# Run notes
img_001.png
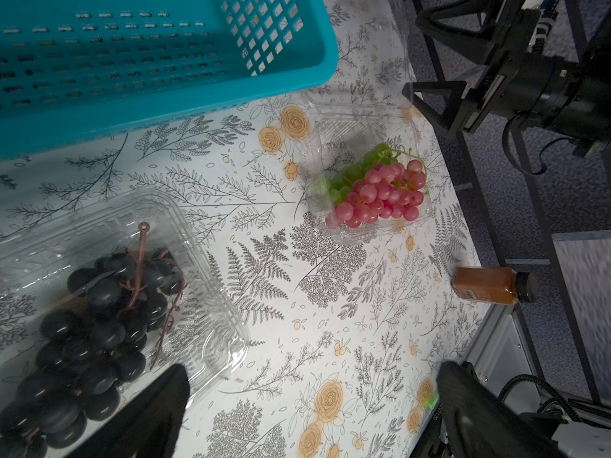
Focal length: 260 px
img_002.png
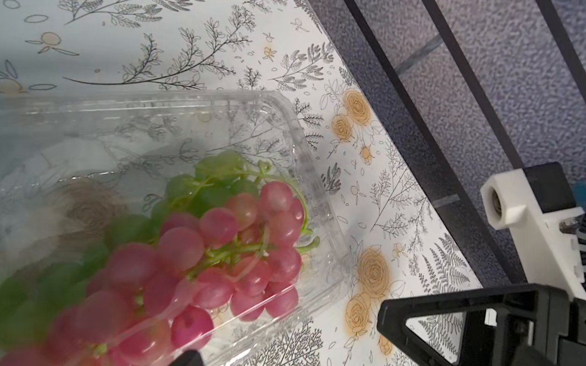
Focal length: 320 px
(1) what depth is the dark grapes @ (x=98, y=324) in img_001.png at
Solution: The range from the camera to the dark grapes @ (x=98, y=324) in img_001.png is 165 mm.
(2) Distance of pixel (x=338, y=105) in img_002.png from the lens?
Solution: Pixel (x=338, y=105) in img_002.png sits 337 mm from the camera.
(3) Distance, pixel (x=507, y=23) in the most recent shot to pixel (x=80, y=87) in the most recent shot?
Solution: A string stretched from pixel (x=507, y=23) in the most recent shot to pixel (x=80, y=87) in the most recent shot would measure 364 mm.
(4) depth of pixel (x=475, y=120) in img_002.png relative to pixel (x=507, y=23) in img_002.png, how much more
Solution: Behind pixel (x=507, y=23) in img_002.png, at a greater camera distance, sits pixel (x=475, y=120) in img_002.png, by 65 mm.
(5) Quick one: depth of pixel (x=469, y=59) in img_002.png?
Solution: Relative to the camera, pixel (x=469, y=59) in img_002.png sits at a depth of 330 mm.
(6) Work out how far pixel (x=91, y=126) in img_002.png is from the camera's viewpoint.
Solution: Relative to the camera, pixel (x=91, y=126) in img_002.png sits at a depth of 215 mm.
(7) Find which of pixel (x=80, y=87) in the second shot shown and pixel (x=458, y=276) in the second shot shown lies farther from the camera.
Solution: For pixel (x=80, y=87) in the second shot shown versus pixel (x=458, y=276) in the second shot shown, the deeper object is pixel (x=458, y=276) in the second shot shown.
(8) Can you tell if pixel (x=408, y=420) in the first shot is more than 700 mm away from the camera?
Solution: No.
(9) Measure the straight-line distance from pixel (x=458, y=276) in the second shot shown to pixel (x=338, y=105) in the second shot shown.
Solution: Measured in 3D, the distance from pixel (x=458, y=276) in the second shot shown to pixel (x=338, y=105) in the second shot shown is 244 mm.
